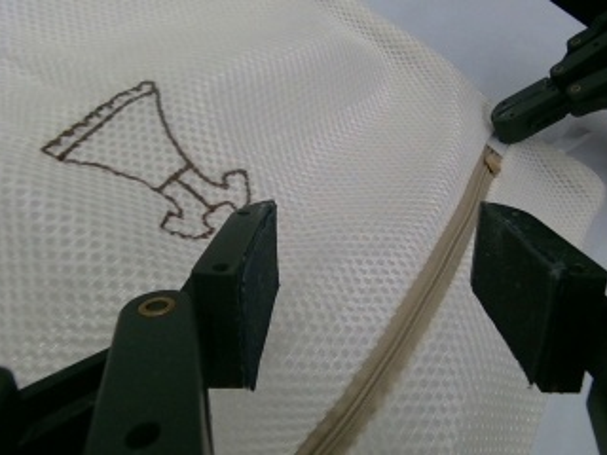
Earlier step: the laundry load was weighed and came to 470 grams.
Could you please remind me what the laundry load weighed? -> The laundry load weighed 470 grams.
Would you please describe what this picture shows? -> A white mesh fabric item with a tan zipper and a brown outlined design lies between the dark jaws of a gripper.
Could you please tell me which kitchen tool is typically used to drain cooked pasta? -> A colander
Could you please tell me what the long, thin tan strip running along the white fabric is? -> A zipper
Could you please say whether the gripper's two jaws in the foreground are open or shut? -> Open
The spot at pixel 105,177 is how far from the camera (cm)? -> around 17.6 centimetres
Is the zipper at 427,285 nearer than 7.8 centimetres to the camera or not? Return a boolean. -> false
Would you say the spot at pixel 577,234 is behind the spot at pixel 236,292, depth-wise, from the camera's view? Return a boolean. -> true
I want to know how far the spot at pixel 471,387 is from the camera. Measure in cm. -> around 17.0 centimetres
